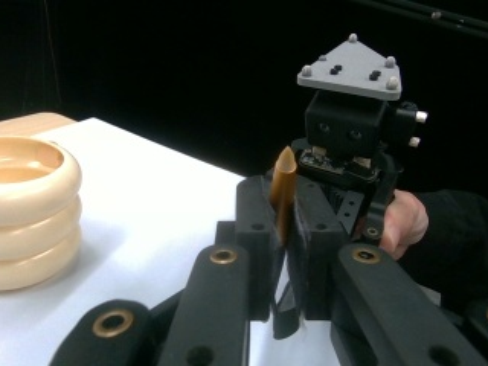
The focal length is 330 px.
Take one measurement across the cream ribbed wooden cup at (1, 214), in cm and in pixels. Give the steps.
True span ≈ 12.6 cm
Endpoints: (1, 136), (1, 290)
Span in pixels = 290 - 136 = 154 px
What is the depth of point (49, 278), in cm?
28.5
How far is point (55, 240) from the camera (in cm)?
26.5
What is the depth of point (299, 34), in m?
0.78
